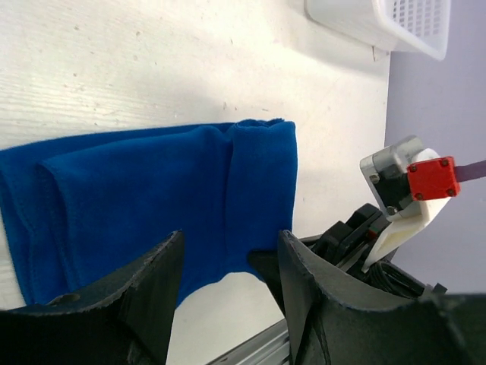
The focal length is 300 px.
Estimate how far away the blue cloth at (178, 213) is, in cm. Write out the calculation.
Real size ≈ 19.7 cm
Opposite edges: (6, 229), (292, 204)
Size in the image = √((292 − 6)² + (229 − 204)²) = 287 px
Distance from the camera = focal length × real size / size in the image = 300 × 19.7 / 287 = 20.6 cm
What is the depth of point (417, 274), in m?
0.652
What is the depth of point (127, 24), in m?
0.220
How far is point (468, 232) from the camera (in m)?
0.580
